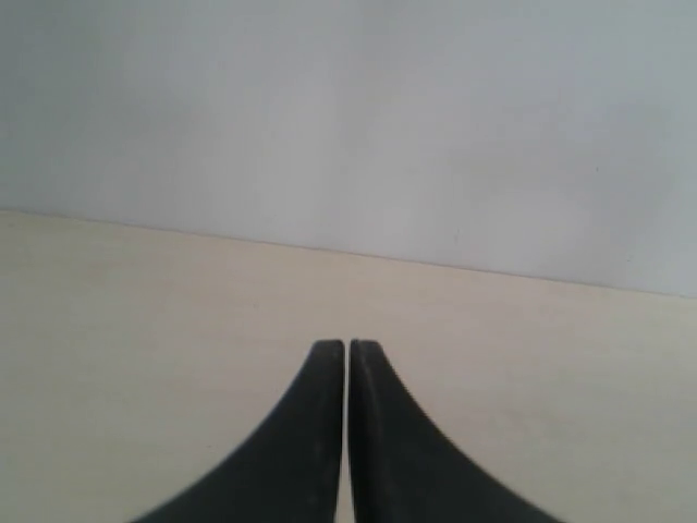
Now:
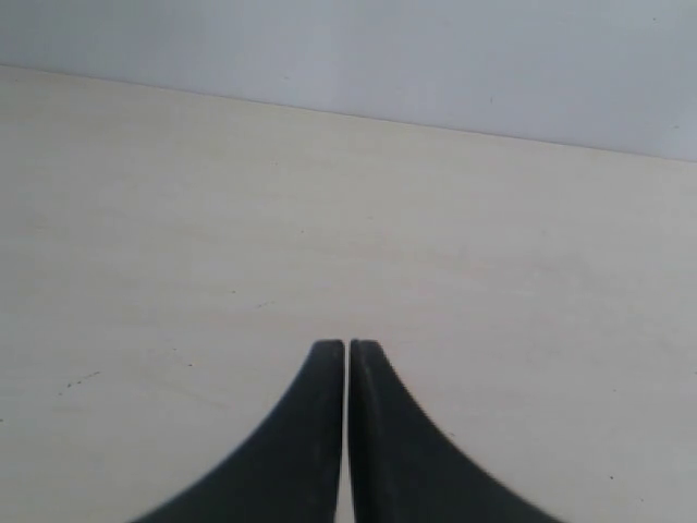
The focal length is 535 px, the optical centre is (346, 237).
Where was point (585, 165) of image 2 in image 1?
[546, 294]
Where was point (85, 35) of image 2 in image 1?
[80, 182]
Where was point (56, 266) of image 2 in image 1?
[36, 424]
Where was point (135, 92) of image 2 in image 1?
[124, 231]
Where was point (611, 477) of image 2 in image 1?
out of view
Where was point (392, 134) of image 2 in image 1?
[365, 267]
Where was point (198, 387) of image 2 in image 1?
out of view
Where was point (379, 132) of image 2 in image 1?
[353, 265]
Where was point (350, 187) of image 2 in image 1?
[324, 326]
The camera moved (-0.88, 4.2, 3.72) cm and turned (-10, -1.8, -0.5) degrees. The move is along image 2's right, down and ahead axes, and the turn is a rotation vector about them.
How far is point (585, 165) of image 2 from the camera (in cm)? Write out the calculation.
Same point in image 1: (546, 294)
Lens distortion: small
Without the rotation = (546, 294) rotated by (10, 1.8, 0.5) degrees = (565, 202)
Parallax in y = 202 − 165 = 37 px
Pixels from centre = 202 − 237 = -35 px
Depth = (focal length × move down − pixels from centre × move ahead) / parallax = (535 × 4.2 − (-35) × 3.72) / 37 = (2247 − (-130.2)) / 37 = 2377.2 / 37 = 64.2 cm
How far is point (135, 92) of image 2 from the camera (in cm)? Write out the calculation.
Same point in image 1: (124, 231)
Lens distortion: small
Without the rotation = (124, 231) rotated by (10, 1.8, 0.5) degrees = (140, 135)
Parallax in y = 135 − 92 = 43 px
Pixels from centre = 135 − 237 = -102 px
Depth = (focal length × move down − pixels from centre × move ahead) / parallax = (535 × 4.2 − (-102) × 3.72) / 43 = (2247 − (-379.44)) / 43 = 2626.44 / 43 = 61.1 cm
